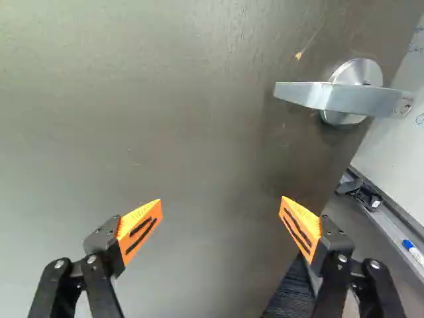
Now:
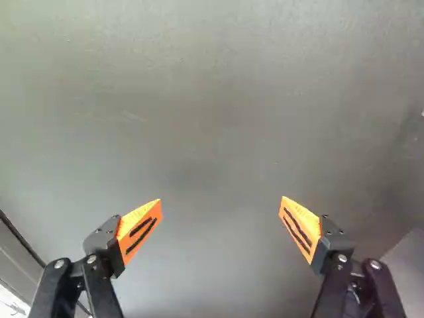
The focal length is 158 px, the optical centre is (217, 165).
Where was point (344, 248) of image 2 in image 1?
on the gripper
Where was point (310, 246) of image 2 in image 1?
on the gripper
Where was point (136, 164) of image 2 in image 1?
out of view
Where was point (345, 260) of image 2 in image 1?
on the gripper
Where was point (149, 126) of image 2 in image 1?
out of view
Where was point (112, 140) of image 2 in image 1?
out of view
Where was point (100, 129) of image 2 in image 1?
out of view
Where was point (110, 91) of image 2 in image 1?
out of view
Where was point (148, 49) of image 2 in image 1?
out of view
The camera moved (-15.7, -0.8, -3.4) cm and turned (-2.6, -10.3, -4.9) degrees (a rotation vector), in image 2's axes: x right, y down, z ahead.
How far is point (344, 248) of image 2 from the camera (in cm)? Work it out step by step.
Same point in image 1: it moves with the camera, so can't triangulate
Estimated depth ≈ 10.8 cm
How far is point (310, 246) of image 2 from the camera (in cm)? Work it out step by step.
Same point in image 1: it moves with the camera, so can't triangulate
Estimated depth ≈ 12.5 cm
